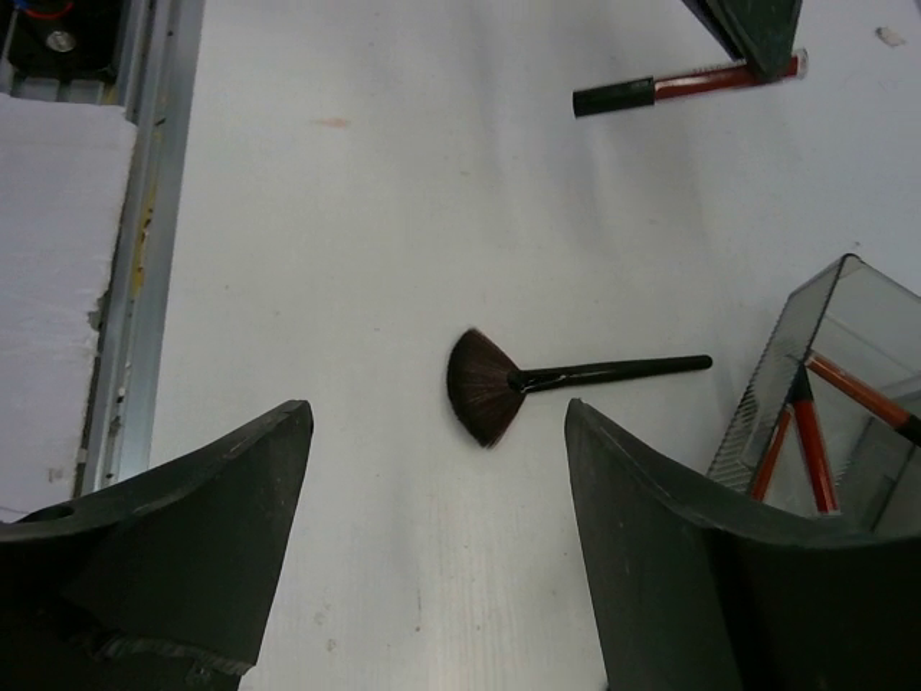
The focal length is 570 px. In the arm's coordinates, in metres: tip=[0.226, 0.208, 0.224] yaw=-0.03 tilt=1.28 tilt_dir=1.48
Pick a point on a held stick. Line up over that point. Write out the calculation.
Held stick: at (691, 85)
Going straight down, the gripper lands at: (388, 509)
Error right in the picture ≈ 0.122 m
Error up in the picture ≈ 0.177 m
Picture right, in the arm's axes = (cos(yaw), sin(yaw)) = (cos(-0.03), sin(-0.03)) = (1.000, -0.030)
Picture up, in the arm's axes = (-sin(yaw), cos(yaw)) = (0.030, 1.000)
Move = error right * picture right + error up * picture up = 0.122 * (1.000, -0.030) + 0.177 * (0.030, 1.000) = (0.127, 0.173) m
Target = tip + move = (0.226, 0.208) + (0.127, 0.173) = (0.353, 0.381) m
Length of the move = sqrt(0.127^2 + 0.173^2) = 0.215 m
Lined up before the move (within 0.02 m)? 0.215 >= 0.02, so no
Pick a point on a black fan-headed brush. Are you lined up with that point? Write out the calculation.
Black fan-headed brush: at (497, 386)
Going straight down, the gripper lands at: (388, 509)
Error right in the picture ≈ 0.065 m
Error up in the picture ≈ 0.076 m
Picture right, in the arm's axes = (cos(yaw), sin(yaw)) = (cos(-0.03), sin(-0.03)) = (1.000, -0.030)
Picture up, in the arm's axes = (-sin(yaw), cos(yaw)) = (0.030, 1.000)
Move = error right * picture right + error up * picture up = 0.065 * (1.000, -0.030) + 0.076 * (0.030, 1.000) = (0.067, 0.074) m
Target = tip + move = (0.226, 0.208) + (0.067, 0.074) = (0.293, 0.282) m
Length of the move = sqrt(0.067^2 + 0.074^2) = 0.100 m
Lined up (within 0.02 m)? 0.100 >= 0.02, so no
